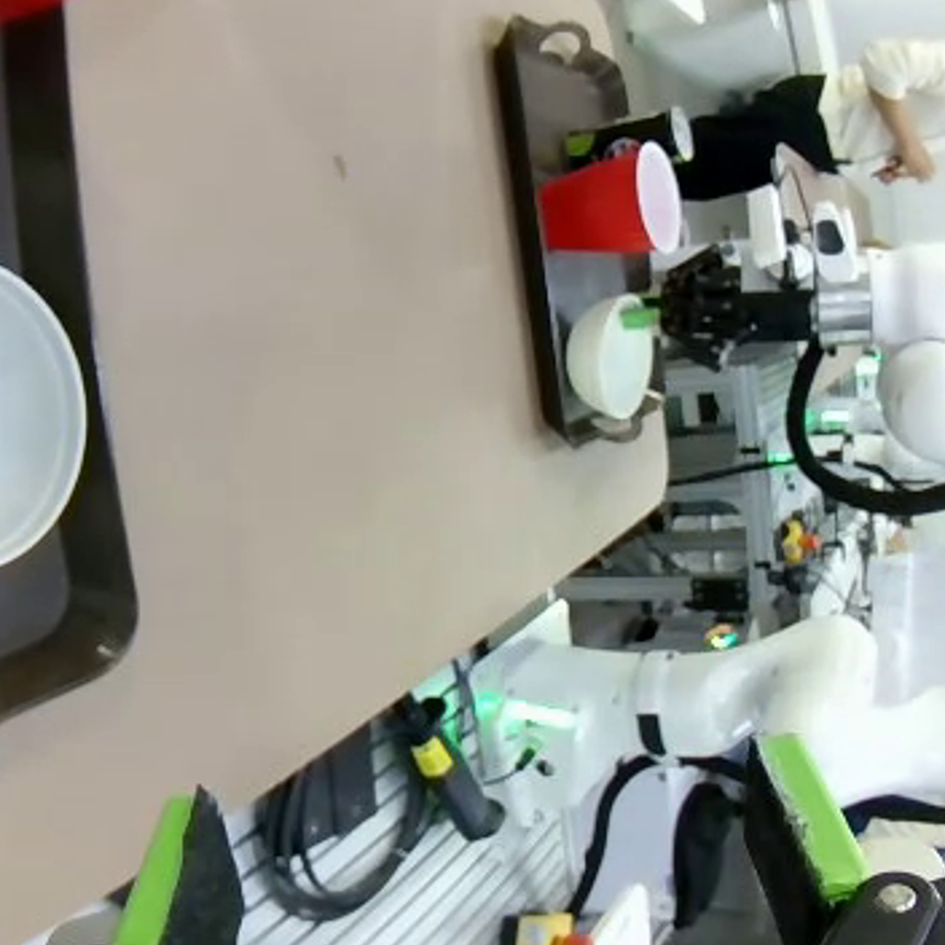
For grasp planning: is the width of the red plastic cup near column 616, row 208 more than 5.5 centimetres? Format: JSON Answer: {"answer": true}
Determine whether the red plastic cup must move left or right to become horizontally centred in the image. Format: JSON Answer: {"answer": "left"}
